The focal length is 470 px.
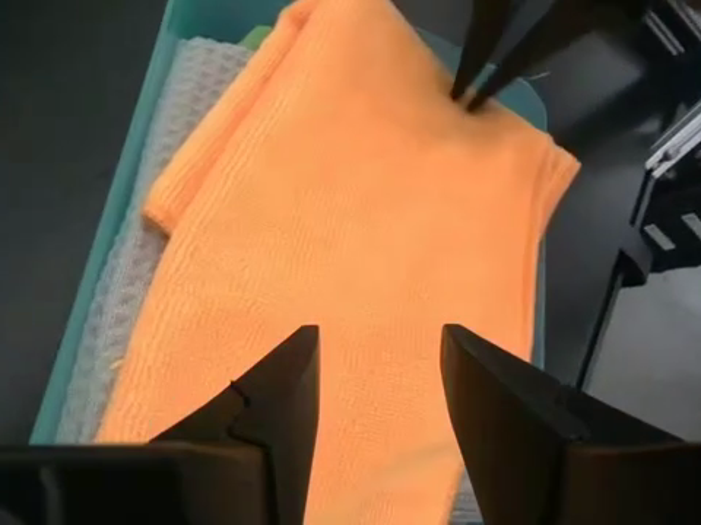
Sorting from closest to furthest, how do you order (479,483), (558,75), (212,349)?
(479,483) → (212,349) → (558,75)

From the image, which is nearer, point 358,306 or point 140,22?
point 358,306

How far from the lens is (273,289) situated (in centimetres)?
16.9

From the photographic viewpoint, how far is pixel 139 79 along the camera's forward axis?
0.757 ft

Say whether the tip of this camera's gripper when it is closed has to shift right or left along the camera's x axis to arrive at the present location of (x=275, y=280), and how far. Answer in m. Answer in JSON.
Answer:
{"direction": "left", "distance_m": 0.035}

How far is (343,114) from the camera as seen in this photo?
19.8 centimetres

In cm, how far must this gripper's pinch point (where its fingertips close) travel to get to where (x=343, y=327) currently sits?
6.9

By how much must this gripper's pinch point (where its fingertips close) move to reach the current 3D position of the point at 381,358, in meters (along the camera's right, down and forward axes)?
(0.004, 0.016, 0.071)

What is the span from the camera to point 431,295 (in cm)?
19.6

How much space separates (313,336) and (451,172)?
0.140 metres

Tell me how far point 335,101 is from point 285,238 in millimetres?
64

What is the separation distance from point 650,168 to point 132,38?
0.418 meters

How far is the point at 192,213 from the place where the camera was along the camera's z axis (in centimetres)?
16.3

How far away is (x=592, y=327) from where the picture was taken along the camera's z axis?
33.9 centimetres

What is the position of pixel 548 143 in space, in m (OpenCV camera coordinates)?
(0.097, -0.058, 0.234)

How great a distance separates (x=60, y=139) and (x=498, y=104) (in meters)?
0.206

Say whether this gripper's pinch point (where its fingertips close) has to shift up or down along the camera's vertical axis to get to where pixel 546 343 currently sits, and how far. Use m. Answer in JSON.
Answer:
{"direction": "down", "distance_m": 0.034}

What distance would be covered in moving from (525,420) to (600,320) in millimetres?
319

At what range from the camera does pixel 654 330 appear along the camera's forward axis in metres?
1.676

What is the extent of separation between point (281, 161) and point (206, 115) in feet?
0.105

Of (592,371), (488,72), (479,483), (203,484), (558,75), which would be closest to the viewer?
(203,484)

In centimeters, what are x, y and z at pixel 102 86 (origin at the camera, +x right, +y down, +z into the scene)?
(-11.8, -8.4, 22.2)

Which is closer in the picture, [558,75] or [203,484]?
[203,484]

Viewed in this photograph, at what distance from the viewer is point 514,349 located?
206 mm

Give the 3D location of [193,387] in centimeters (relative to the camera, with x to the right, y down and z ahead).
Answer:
(-5.1, 4.0, 15.0)

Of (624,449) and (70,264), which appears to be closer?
(624,449)

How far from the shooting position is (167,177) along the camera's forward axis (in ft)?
0.535
